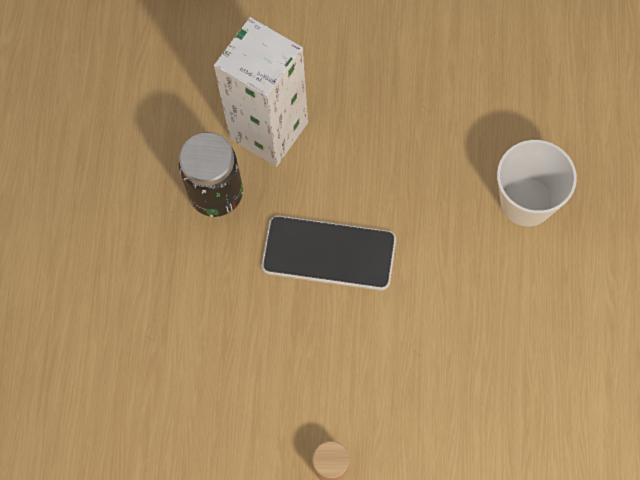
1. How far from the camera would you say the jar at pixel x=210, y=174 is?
around 1.38 meters
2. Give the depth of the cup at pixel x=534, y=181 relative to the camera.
around 1.49 meters
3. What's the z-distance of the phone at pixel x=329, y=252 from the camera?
around 1.46 meters
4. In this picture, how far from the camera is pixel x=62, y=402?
around 1.42 meters
